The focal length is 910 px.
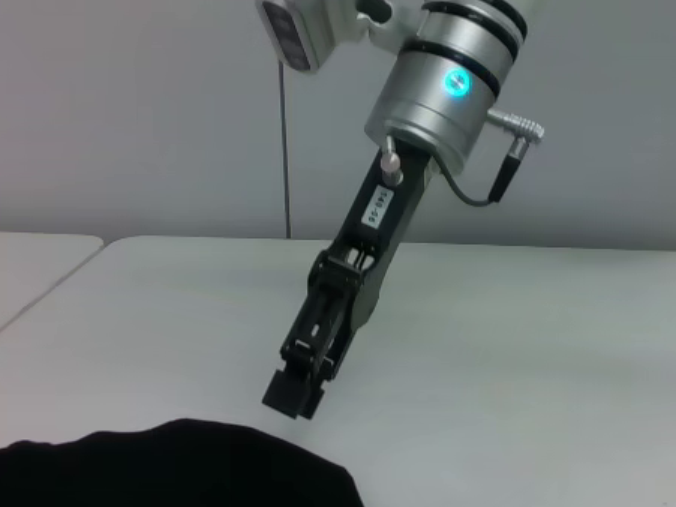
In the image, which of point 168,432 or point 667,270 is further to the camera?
point 667,270

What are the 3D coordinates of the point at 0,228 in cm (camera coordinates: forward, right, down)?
(88.6, -32.6, -2.4)

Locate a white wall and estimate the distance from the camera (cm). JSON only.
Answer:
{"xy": [89, 54], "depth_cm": 82.0}

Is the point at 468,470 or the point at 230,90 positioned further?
the point at 230,90

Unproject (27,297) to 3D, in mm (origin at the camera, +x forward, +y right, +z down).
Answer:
(704, -238, 34)

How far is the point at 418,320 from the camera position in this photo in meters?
0.65

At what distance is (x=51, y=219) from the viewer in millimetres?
878

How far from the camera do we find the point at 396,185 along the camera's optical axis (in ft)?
1.46

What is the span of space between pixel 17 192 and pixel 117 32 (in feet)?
0.61

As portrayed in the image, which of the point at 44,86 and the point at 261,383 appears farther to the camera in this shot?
the point at 44,86

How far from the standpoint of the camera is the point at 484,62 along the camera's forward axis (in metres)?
0.45

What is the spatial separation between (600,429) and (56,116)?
22.50 inches

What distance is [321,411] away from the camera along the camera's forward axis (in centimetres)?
52.9

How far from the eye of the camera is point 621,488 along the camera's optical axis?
0.45m

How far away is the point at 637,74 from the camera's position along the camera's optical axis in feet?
2.51

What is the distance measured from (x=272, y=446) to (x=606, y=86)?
46.7cm

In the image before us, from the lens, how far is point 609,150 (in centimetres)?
79.0

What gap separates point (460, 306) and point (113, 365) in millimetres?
252
